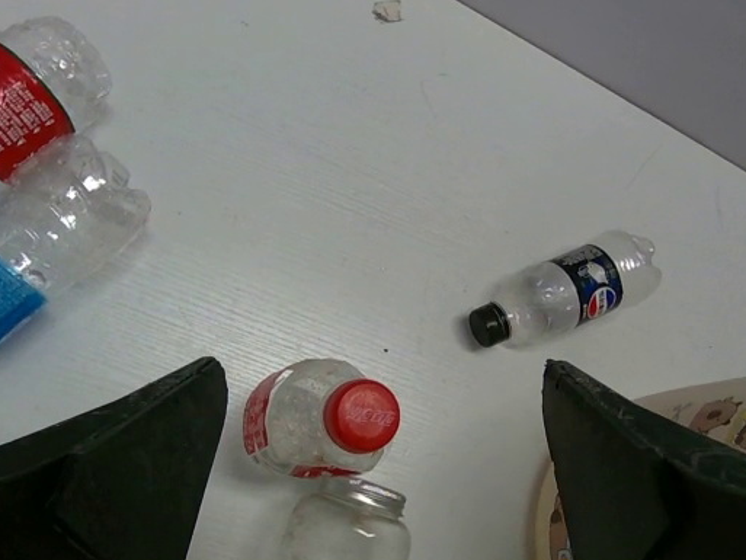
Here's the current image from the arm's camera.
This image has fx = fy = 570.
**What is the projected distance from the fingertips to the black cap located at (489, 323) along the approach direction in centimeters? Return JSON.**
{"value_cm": 17.0}

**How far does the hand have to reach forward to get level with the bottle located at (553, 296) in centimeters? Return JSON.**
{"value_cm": 18.8}

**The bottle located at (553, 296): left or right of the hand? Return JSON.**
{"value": "right"}

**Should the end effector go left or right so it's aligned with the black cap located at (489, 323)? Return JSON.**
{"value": "right"}

